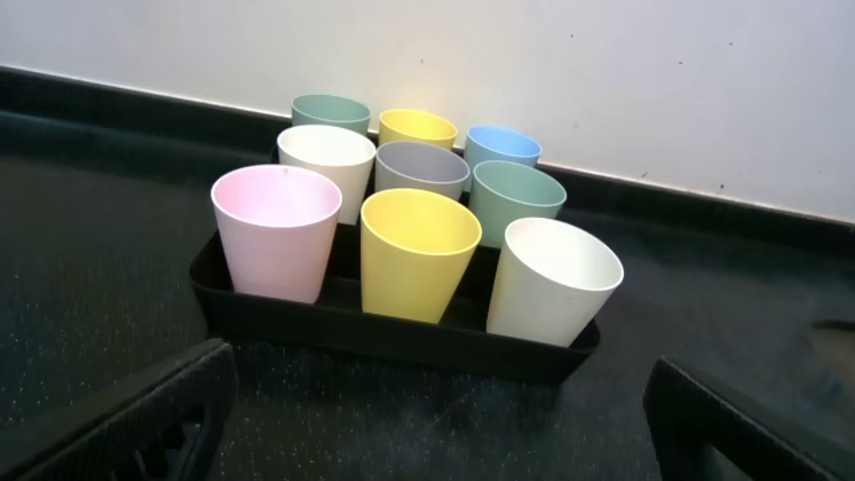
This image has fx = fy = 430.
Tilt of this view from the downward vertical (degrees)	58 deg
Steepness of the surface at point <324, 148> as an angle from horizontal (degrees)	44 deg
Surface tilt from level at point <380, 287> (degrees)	82 deg
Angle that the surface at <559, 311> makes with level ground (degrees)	84 deg
